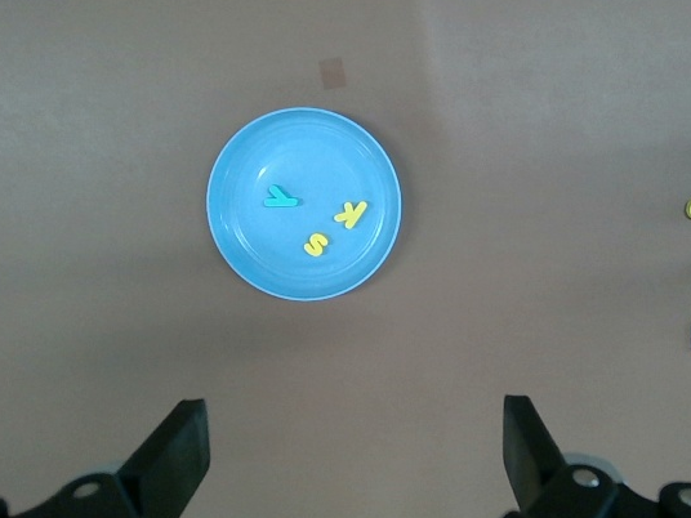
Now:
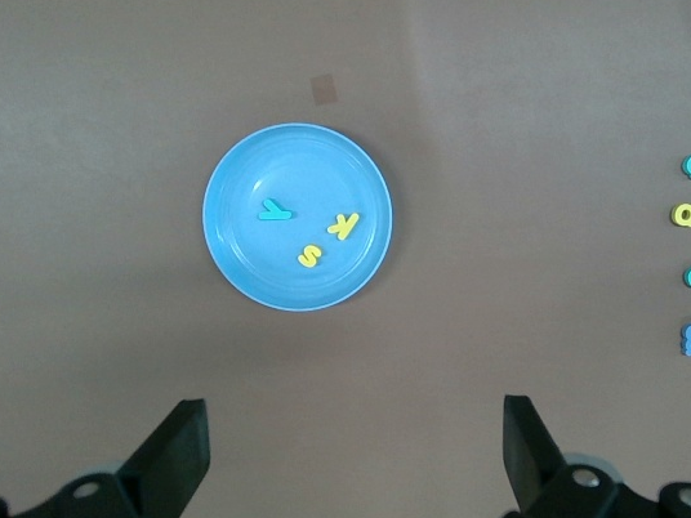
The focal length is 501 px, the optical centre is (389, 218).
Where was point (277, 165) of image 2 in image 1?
[284, 151]
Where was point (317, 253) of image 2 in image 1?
[324, 241]
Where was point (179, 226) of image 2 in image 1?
[182, 211]
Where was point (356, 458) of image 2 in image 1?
[359, 450]
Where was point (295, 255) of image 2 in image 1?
[301, 244]
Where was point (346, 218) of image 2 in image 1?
[353, 206]
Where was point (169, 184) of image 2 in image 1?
[172, 169]
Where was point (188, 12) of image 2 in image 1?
out of view
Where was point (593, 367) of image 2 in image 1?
[602, 362]
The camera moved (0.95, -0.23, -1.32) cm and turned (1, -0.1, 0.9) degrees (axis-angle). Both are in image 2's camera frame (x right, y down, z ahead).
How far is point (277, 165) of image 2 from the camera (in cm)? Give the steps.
In image 1: (284, 151)
Lens distortion: small
Without the rotation = (284, 151) rotated by (-1, 0.1, -0.9) degrees = (284, 162)
Shift in x = 284 - 277 = 7 px, too small to triangulate
Depth ≈ 53.4 cm
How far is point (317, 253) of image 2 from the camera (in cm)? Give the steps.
In image 1: (324, 241)
Lens distortion: small
Without the rotation = (324, 241) rotated by (-1, 0.1, -0.9) degrees = (325, 251)
Shift in x = 325 - 317 = 8 px, too small to triangulate
Depth ≈ 54.3 cm
